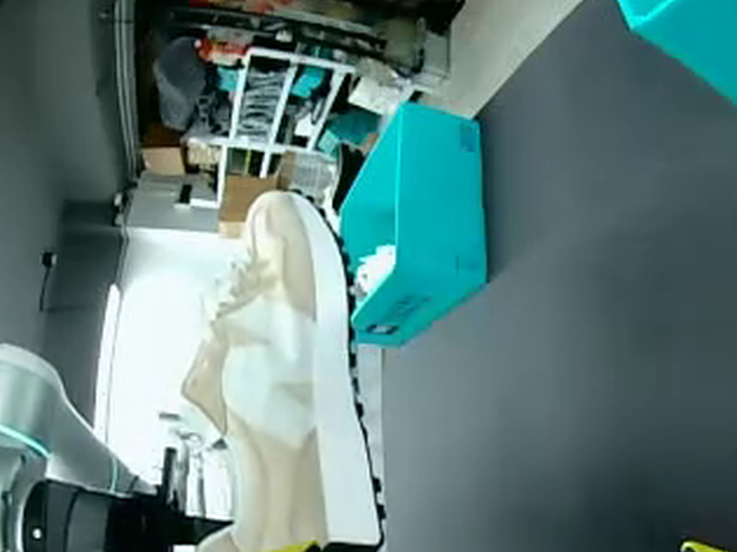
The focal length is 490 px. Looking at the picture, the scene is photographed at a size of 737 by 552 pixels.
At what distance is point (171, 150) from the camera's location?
15.100 feet

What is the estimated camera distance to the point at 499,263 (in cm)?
65.5

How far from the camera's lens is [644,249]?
0.399m

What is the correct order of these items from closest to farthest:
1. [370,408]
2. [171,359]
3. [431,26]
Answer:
[370,408] → [431,26] → [171,359]

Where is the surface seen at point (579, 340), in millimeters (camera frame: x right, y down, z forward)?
(216, 64, 470)

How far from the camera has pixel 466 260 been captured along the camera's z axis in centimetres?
68.2

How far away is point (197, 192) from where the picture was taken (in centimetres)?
522.8

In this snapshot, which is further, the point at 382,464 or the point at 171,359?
the point at 171,359

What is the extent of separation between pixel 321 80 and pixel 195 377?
3.657 m

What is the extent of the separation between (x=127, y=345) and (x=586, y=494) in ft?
16.837

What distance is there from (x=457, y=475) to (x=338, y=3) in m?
3.574

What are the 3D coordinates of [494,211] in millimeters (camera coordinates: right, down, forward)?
(179, -96, 694)

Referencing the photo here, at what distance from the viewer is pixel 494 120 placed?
2.443 feet

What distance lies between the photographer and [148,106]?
474.2 cm

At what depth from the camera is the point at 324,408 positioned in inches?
11.82

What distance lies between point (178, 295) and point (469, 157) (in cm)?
477.9

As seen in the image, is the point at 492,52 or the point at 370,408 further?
the point at 492,52

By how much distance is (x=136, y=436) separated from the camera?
4416mm

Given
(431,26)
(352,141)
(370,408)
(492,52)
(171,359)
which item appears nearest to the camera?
(370,408)

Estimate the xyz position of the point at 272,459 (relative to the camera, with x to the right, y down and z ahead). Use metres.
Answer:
(-0.061, 0.105, 0.276)

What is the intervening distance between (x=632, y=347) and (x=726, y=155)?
196 millimetres

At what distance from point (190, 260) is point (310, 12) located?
9.658ft
